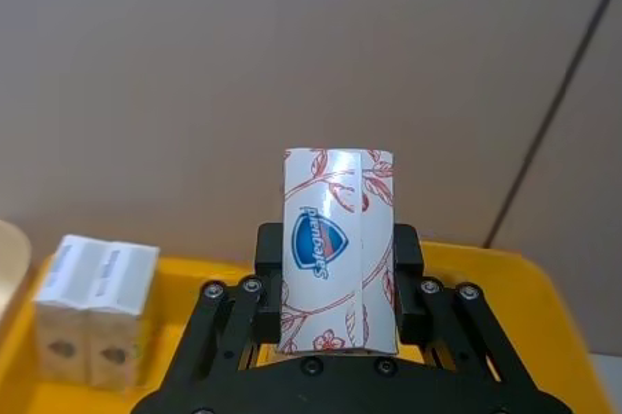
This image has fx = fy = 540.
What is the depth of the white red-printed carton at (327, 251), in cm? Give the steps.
True size: about 3.2 cm
Edges: (284, 251), (392, 251)
Size in pixels = 392 - 284 = 108 px
Distance from the camera = focal length * true size / size in pixels = 540 * 3.2 / 108 = 16.0 cm
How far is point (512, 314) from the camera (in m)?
0.447
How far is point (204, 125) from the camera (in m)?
0.377
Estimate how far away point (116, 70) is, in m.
0.353
